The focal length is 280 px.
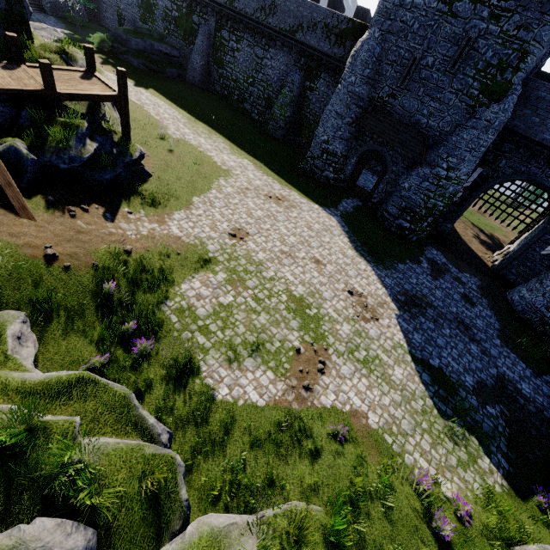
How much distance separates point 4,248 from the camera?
27.7 ft

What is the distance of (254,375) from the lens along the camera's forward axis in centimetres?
973

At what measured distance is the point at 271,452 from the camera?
819 centimetres

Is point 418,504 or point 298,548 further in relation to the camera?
point 418,504

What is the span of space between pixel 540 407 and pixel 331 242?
1309 centimetres

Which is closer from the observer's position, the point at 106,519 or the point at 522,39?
the point at 106,519

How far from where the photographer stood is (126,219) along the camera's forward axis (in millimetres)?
12828

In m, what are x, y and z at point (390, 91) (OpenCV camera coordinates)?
(8.03, -12.75, 19.11)

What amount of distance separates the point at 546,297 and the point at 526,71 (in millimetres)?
13390

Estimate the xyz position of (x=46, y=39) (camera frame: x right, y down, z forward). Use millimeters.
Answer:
(-13392, -13846, 16141)

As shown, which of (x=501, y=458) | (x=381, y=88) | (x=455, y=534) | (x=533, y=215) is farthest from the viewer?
(x=533, y=215)

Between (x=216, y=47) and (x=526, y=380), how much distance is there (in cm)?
3941

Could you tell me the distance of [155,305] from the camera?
34.4 ft

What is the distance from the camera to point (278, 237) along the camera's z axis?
15.9 meters

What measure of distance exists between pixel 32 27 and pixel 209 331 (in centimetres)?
2125

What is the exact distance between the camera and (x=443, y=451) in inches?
388

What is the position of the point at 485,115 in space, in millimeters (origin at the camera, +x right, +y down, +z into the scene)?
(12643, -9592, 16547)

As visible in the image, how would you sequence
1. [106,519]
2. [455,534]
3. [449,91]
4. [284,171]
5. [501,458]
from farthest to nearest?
[284,171] → [449,91] → [501,458] → [455,534] → [106,519]

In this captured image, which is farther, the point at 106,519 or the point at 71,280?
the point at 71,280

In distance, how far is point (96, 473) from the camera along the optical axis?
214 inches

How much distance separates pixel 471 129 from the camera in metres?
17.1

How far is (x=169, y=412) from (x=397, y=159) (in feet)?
70.7

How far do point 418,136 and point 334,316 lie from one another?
14649mm
